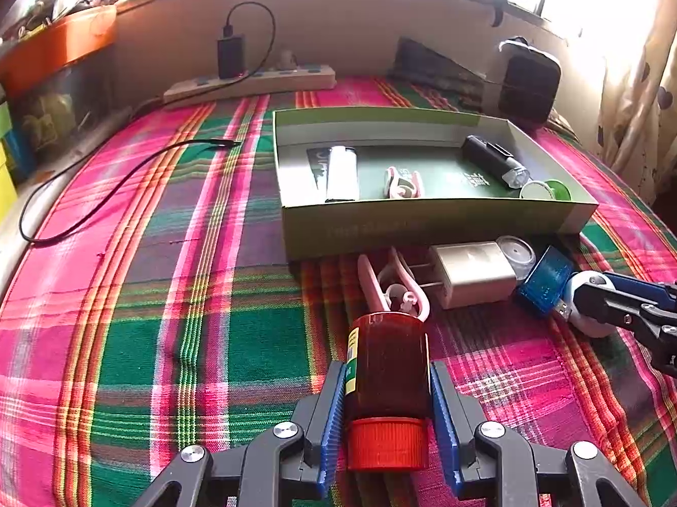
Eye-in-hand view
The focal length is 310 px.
Operator: Which would a tape measure from the camera show a smaller reading for, the amber pill bottle near column 386, row 404 or the pink clip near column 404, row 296?
Robot: the amber pill bottle
Operator: Would pulling the amber pill bottle near column 386, row 404 toward the white round gadget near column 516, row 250 mean dragging it to the right in the image?
Robot: yes
Operator: Would the white round gadget have a smaller row number than the ribbed red cap near column 378, row 442 in an image array where row 0 is the top?
Robot: yes
Operator: Suppose a depth sensor read the ribbed red cap near column 378, row 442 as exactly as far away as the pink clip, and the reading for the pink clip was accurate. Was the reading for the ribbed red cap near column 378, row 442 too high or too low?
Robot: too high
Operator: If the white round gadget rolls and bumps the amber pill bottle near column 386, row 404, does the amber pill bottle near column 386, row 404 get pushed right or left as the camera sees it?
Robot: left
Operator: If y grows downward from the top of the photo, does the pink clip have a bigger y than the ribbed red cap near column 378, row 442?
Robot: no
